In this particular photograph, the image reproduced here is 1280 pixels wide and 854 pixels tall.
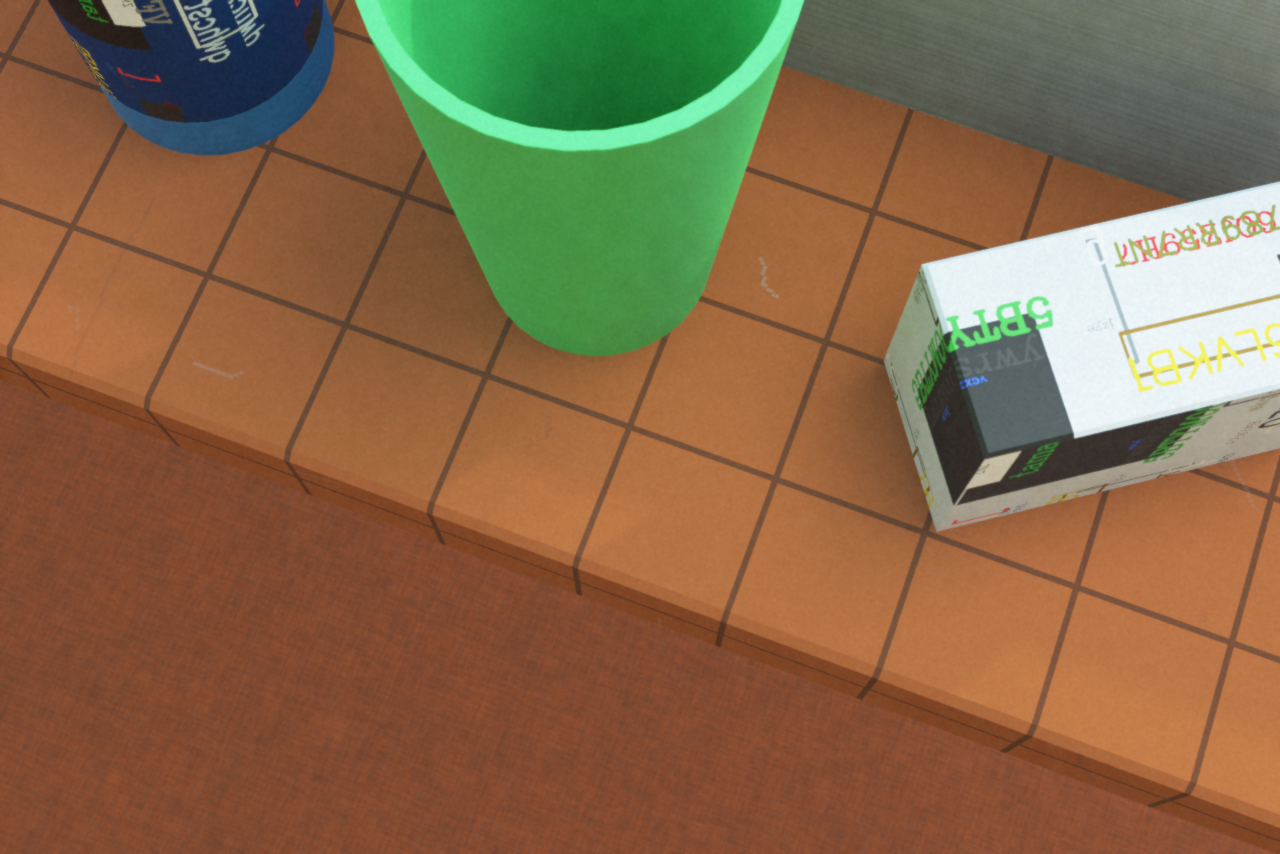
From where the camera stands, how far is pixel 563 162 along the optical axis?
0.813ft

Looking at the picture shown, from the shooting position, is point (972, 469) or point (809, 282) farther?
point (809, 282)

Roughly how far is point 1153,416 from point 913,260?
0.079m

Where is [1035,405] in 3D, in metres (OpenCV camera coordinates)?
(0.068, -0.004, 0.296)

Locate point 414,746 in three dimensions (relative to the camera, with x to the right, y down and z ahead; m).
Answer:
(-0.157, 0.222, 1.197)

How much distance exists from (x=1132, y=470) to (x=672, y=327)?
95 millimetres

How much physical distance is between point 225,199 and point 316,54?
36 millimetres

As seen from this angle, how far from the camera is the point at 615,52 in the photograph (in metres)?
0.331

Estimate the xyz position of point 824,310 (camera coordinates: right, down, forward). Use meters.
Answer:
(0.038, -0.024, 0.357)

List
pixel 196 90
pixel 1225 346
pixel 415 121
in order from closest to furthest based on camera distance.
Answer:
1. pixel 415 121
2. pixel 1225 346
3. pixel 196 90

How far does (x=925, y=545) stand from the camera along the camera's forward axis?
34.1 centimetres

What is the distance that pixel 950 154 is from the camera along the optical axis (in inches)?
14.47

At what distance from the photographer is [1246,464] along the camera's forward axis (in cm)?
34.6

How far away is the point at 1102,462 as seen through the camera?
319 mm

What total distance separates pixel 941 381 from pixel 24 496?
1069mm

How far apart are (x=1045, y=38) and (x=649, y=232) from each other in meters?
0.098

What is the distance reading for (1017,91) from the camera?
34.9cm

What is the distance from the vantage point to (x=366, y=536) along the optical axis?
1242 mm

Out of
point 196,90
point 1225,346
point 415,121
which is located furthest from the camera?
point 196,90

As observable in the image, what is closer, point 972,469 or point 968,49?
point 972,469

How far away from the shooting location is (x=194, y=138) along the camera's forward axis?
0.360 metres

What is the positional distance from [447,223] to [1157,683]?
17.1 centimetres
